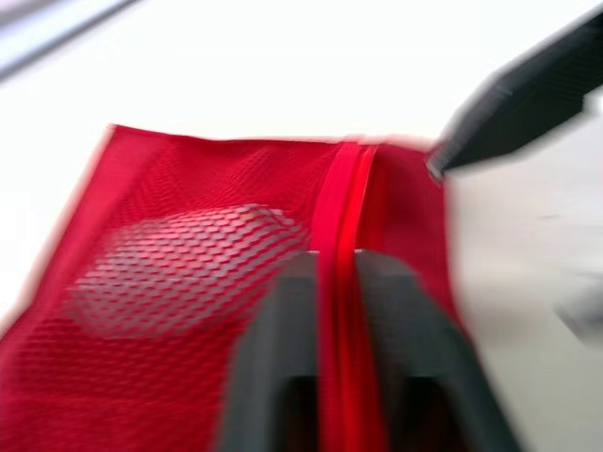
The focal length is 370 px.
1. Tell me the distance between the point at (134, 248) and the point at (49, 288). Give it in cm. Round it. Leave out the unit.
4
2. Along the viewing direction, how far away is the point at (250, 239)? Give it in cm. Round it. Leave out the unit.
12
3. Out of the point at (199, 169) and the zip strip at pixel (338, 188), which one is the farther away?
point at (199, 169)
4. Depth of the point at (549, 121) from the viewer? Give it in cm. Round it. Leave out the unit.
11
